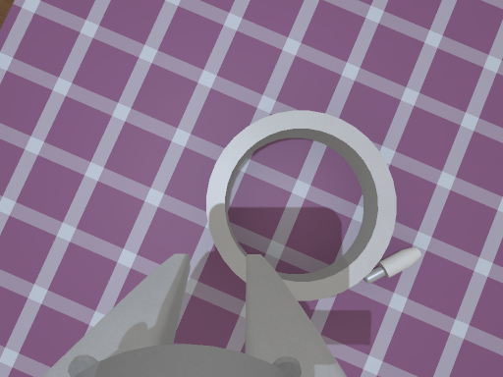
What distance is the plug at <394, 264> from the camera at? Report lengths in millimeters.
Roughly 207 millimeters.
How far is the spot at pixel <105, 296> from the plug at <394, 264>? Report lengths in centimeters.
Roughly 15.6 centimeters.
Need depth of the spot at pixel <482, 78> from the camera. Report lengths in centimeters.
Roughly 22.4 centimeters.
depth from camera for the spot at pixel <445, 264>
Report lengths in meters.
Roughly 0.217 meters.
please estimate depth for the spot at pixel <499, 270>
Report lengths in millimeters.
Roughly 217 millimeters.
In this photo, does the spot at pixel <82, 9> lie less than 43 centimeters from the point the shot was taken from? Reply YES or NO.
YES.
